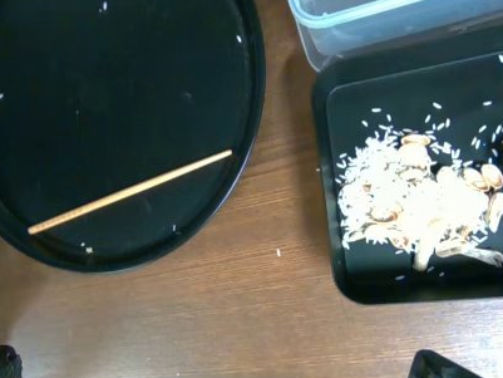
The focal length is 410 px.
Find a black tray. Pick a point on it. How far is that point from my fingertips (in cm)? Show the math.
Where the fingertips would meet: at (211, 369), depth ~ 9.5 cm
Black tray: at (450, 72), depth ~ 31.6 cm
Forward = object depth - fingertip depth = 31.6 - 9.5 = 22.1 cm
Right of the fingertips ~ 18.7 cm
Down from the fingertips ~ -15.0 cm
Distance = sqrt(forward**2 + right**2 + down**2) = sqrt(22.1**2 + 18.7**2 + (-15.0)**2) = 32.6 cm
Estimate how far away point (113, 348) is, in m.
0.429
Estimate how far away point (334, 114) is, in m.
0.345
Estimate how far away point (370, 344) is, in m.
0.350
